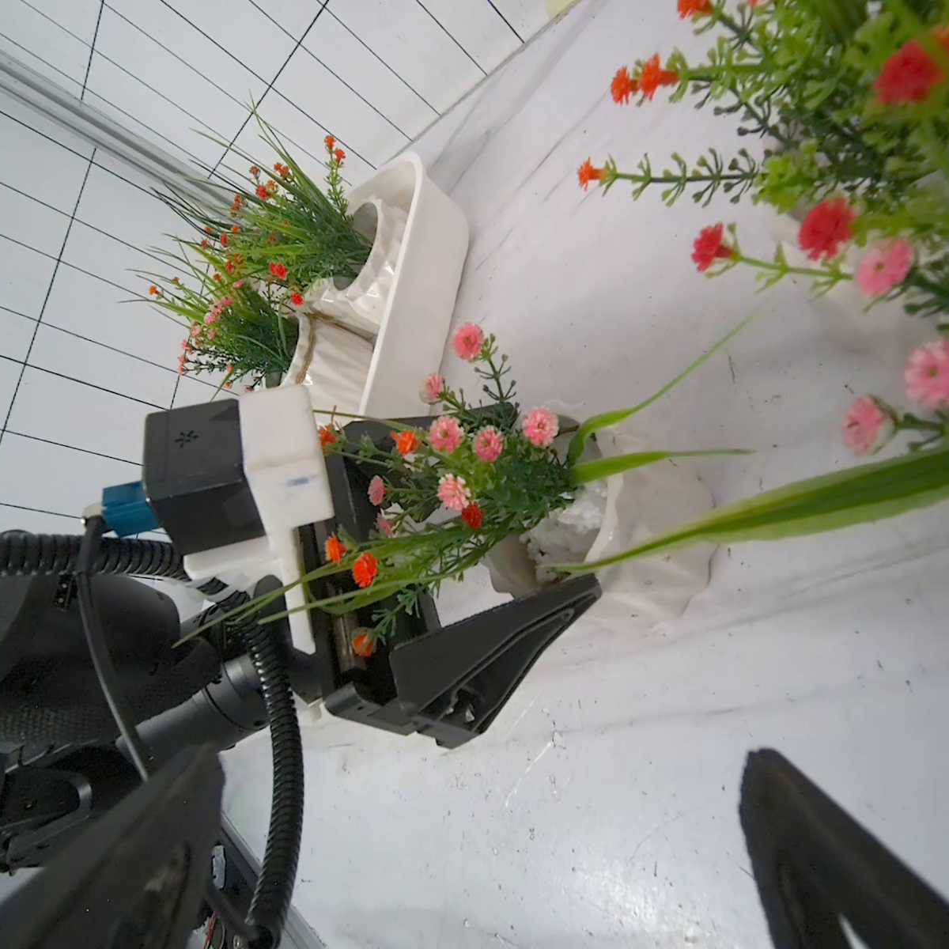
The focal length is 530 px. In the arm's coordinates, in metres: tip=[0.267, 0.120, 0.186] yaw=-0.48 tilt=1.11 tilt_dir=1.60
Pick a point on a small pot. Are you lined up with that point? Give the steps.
Small pot: pixel (566, 527)
Spot straight below the gripper: (792, 760)
Offset right in the image ≈ -0.044 m
Offset up in the image ≈ 0.080 m
Image right, in the arm's axes = (cos(yaw), sin(yaw)) = (cos(-0.48), sin(-0.48)) = (0.887, -0.462)
Image up, in the arm's axes = (-sin(yaw), cos(yaw)) = (0.462, 0.887)
Move = offset right · image right + offset up · image up = -0.044 · (0.887, -0.462) + 0.080 · (0.462, 0.887) = (-0.002, 0.091) m
New position = tip + move = (0.267, 0.120) + (-0.002, 0.091) = (0.265, 0.211) m
Distance to move = √((-0.002)² + 0.091²) = 0.091 m
Lined up (within 0.02 m)? 0.091 ≥ 0.02, so no
